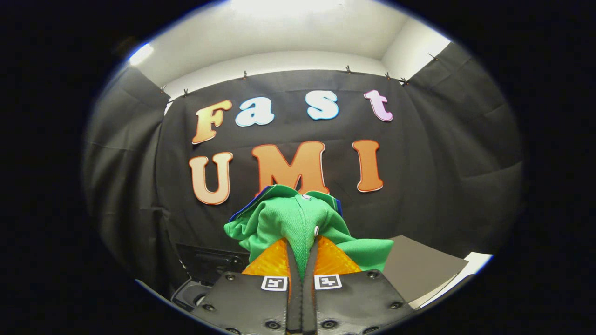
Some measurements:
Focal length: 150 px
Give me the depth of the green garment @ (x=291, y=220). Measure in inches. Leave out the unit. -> 5.1
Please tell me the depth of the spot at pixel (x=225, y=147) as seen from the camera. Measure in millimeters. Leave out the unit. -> 793
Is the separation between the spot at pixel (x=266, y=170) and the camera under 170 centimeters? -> yes
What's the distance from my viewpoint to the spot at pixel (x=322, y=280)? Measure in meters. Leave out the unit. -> 0.060
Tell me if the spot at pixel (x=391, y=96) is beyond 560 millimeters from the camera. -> yes
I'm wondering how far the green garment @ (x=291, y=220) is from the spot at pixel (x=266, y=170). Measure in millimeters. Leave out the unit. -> 658
